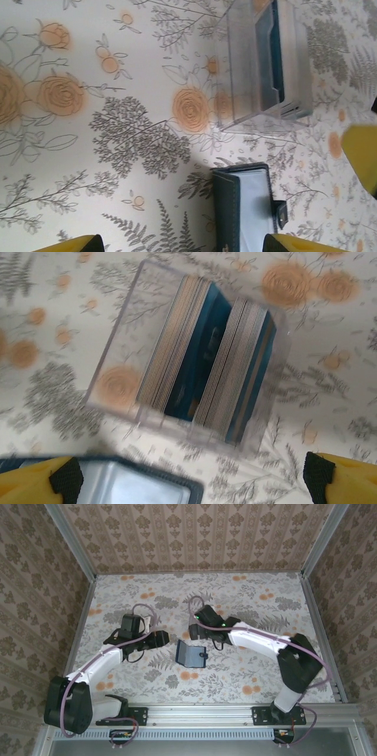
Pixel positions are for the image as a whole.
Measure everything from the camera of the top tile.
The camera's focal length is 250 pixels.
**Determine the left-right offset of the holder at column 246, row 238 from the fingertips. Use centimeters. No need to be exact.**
Something like 6 centimeters right.

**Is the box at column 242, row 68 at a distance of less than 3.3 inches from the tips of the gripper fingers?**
No

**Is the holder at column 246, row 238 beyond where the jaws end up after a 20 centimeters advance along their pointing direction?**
No

